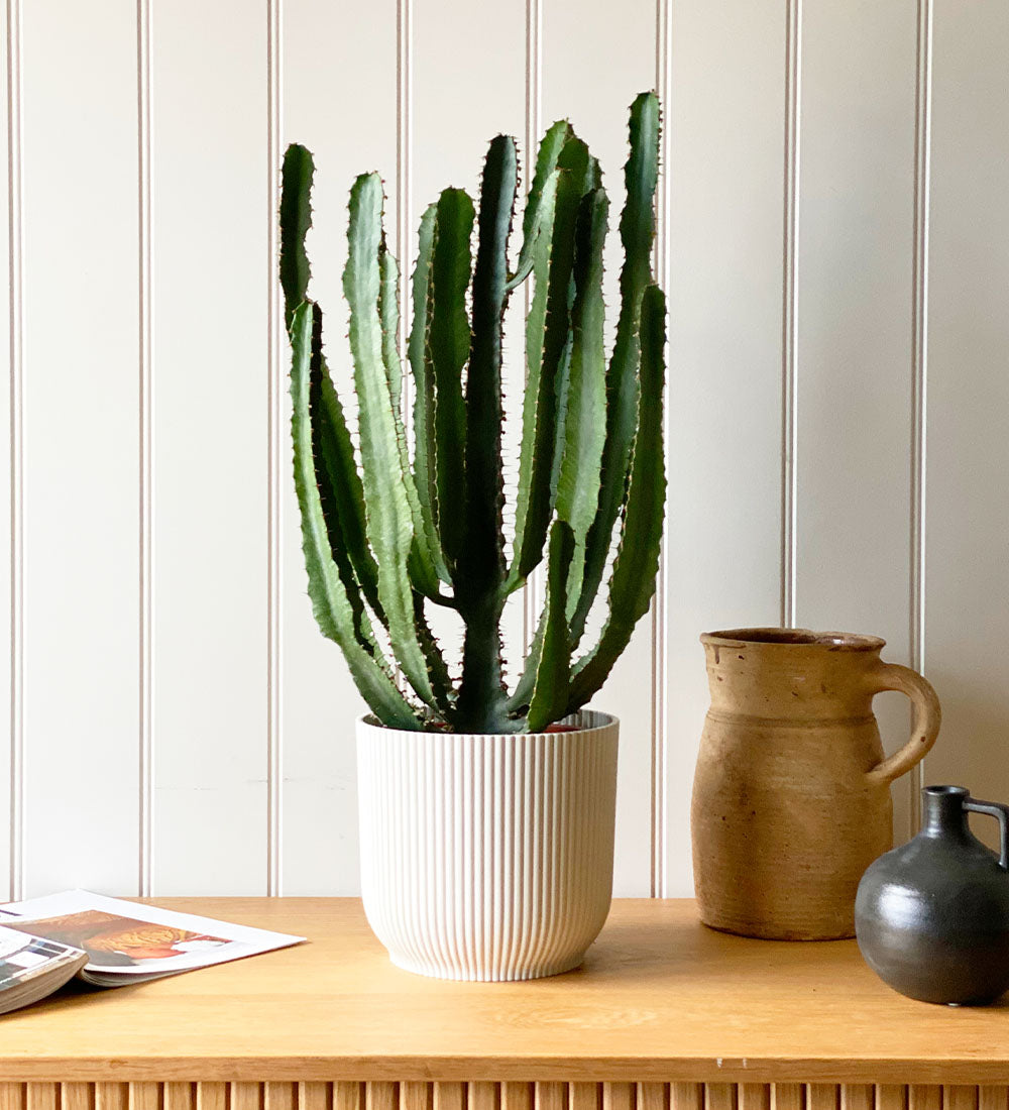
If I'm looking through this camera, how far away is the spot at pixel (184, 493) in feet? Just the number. 6.0
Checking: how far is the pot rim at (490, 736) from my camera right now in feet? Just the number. 5.0
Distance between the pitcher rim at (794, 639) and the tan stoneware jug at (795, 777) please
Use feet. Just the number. 0.5
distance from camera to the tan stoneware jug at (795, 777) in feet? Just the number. 5.4
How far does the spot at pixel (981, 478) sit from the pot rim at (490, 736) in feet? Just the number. 1.9
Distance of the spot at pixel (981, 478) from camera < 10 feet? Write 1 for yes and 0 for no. 1
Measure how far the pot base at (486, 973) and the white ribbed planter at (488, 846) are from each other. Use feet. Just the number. 0.3
